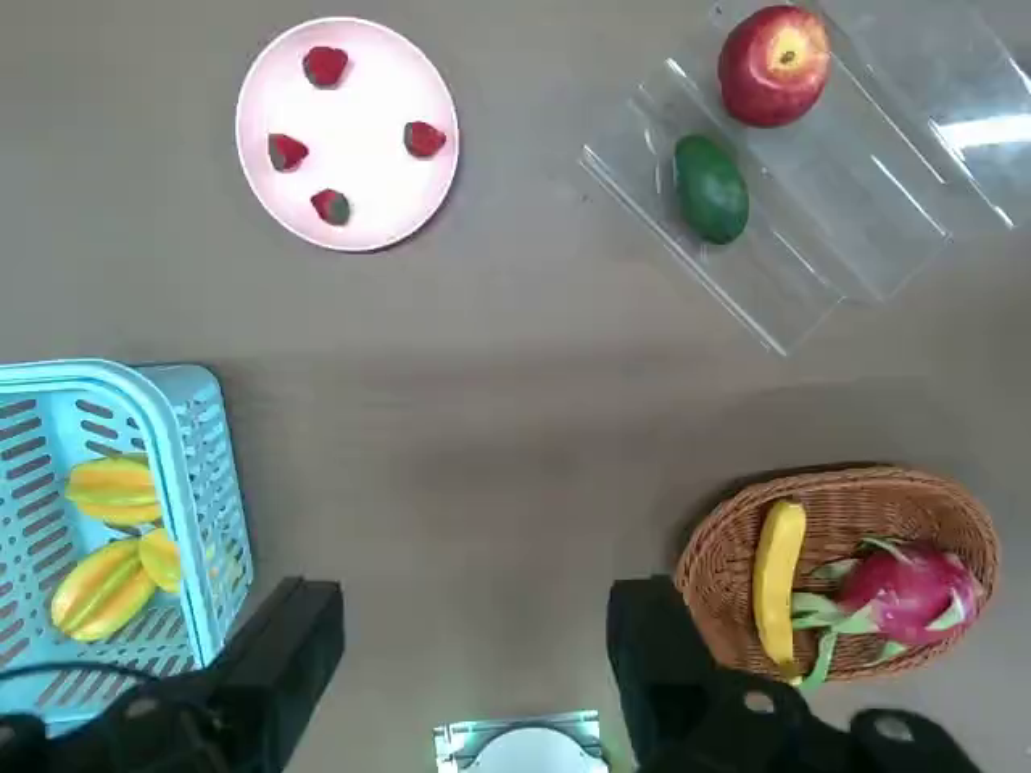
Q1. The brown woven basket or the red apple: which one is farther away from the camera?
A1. The brown woven basket

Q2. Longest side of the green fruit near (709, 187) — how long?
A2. 9.0 centimeters

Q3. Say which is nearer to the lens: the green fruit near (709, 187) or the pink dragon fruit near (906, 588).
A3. The green fruit

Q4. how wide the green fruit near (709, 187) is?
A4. 6.1 centimeters

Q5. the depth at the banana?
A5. 65.3 centimeters

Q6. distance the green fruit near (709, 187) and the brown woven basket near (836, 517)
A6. 39.3 centimeters

